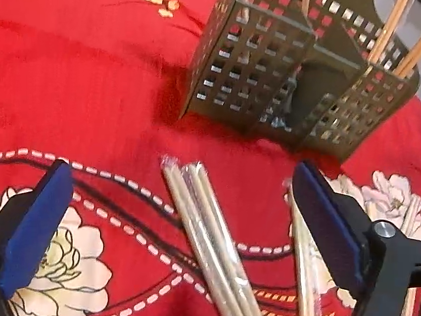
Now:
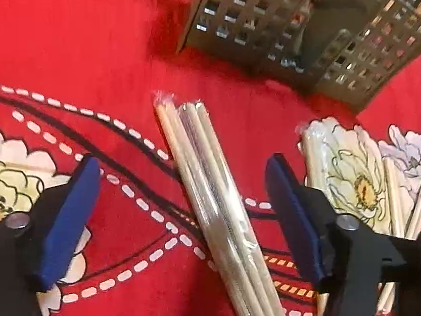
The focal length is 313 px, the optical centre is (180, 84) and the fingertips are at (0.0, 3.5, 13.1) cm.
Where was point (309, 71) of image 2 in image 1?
[297, 130]
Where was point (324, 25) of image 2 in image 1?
[313, 84]
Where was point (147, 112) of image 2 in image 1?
[155, 173]
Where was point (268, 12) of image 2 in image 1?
[259, 83]
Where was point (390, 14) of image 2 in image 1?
[369, 78]
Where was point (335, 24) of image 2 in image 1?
[322, 86]
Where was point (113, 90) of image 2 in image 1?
[126, 154]
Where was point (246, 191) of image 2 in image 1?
[239, 238]
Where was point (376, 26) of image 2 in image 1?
[356, 89]
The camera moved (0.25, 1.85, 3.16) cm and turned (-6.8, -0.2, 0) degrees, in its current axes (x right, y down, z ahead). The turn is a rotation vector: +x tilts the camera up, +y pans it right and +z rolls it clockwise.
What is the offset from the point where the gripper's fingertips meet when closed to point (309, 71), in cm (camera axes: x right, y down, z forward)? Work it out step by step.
Match in image 1: (297, 130)
Lens distortion: too large to triangulate
Depth by eye ≈ 22.0 cm
Right of the camera ≈ 9.7 cm
Down from the camera ≈ -1.0 cm
From the fingertips = (right, down, depth) − fingertips = (9.7, -1.0, 22.0) − (0.0, 3.5, 13.1) = (9.7, -4.5, 8.9) cm
Between the fingers? no
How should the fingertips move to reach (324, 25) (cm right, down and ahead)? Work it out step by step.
Match in image 1: (313, 84)
Lens distortion: too large to triangulate
Depth by eye ≈ 19.2 cm
Right of the camera ≈ 9.7 cm
Down from the camera ≈ -4.0 cm
From the fingertips = (right, down, depth) − fingertips = (9.7, -4.0, 19.2) − (0.0, 3.5, 13.1) = (9.7, -7.5, 6.1) cm
Between the fingers? no
